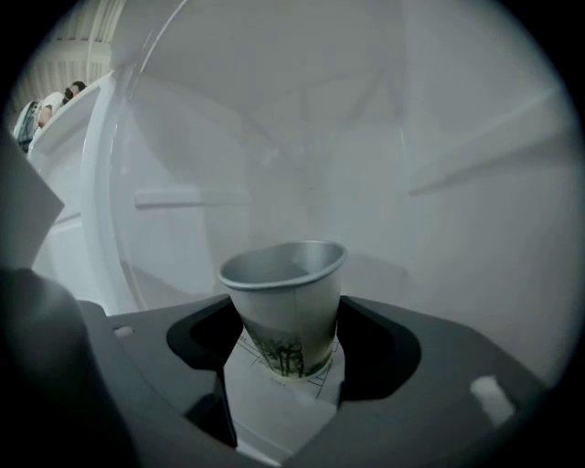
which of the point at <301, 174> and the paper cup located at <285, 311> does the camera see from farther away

The point at <301, 174>, by depth.

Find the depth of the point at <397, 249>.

Estimated at 12.7cm.

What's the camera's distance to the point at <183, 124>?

Roughly 11.8cm.

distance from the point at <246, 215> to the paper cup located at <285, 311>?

17.7cm or so.

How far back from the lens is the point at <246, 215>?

Its depth is about 20.6cm.

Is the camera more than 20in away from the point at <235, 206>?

no

